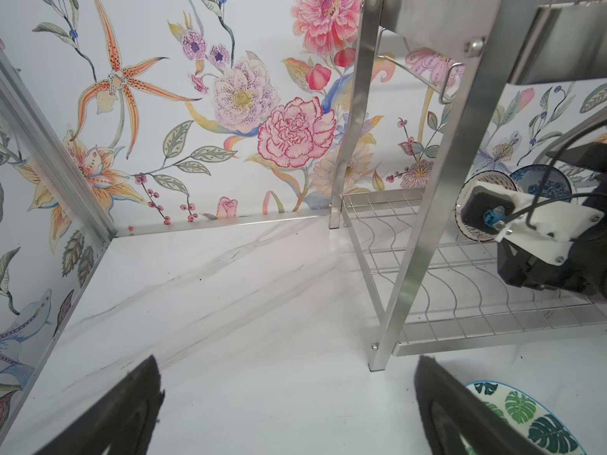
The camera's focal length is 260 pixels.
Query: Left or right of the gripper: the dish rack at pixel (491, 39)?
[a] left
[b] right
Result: b
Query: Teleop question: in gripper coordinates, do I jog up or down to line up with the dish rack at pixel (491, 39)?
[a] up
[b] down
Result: a
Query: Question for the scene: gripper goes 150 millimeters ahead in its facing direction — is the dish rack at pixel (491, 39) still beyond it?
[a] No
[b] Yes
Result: a
